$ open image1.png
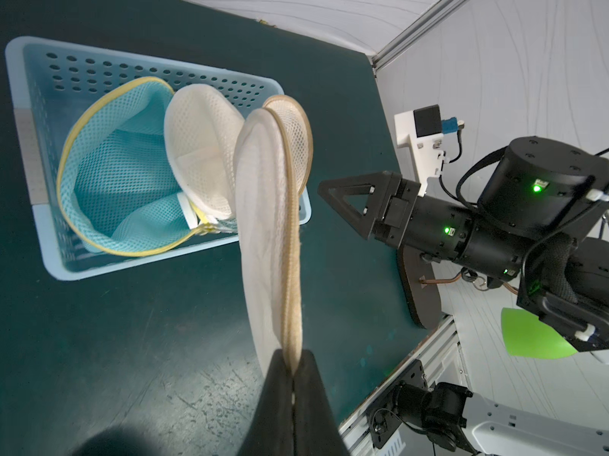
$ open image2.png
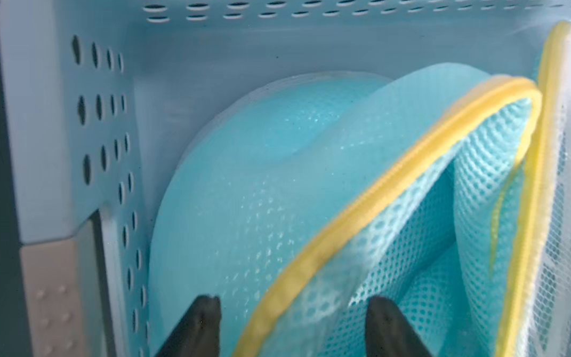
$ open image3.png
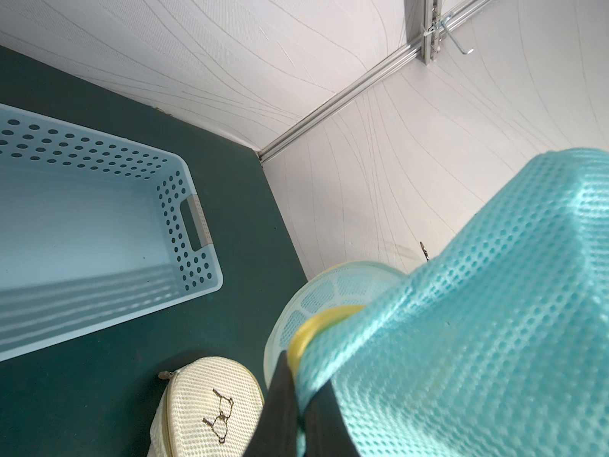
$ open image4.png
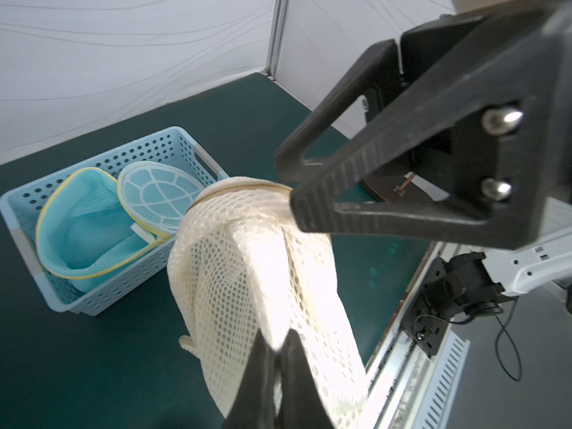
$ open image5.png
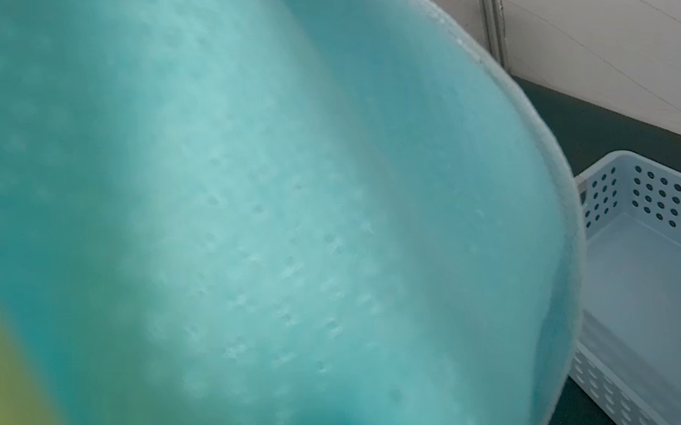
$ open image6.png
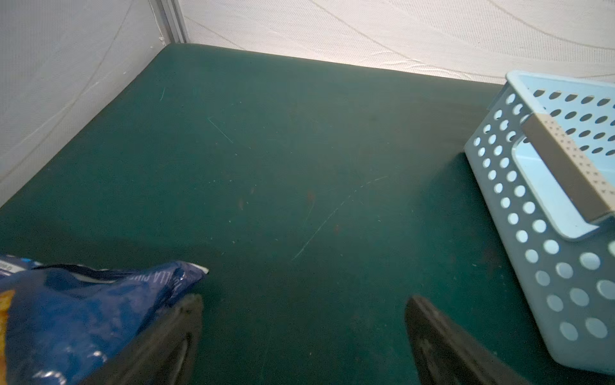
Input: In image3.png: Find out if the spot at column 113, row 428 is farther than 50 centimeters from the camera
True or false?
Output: false
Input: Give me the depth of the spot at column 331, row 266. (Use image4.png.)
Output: 12.3 centimeters
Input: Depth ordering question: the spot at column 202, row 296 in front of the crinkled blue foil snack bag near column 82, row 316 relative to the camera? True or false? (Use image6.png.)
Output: false
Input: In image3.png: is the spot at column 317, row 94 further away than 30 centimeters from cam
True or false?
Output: true
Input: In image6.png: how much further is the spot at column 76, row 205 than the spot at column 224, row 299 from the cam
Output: 3.3 centimeters
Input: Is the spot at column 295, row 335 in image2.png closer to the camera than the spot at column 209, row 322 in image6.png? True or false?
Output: true
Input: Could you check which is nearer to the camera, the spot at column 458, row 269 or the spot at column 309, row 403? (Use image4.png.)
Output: the spot at column 309, row 403
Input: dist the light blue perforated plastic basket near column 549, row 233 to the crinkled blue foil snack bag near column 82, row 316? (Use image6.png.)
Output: 26.8 centimeters
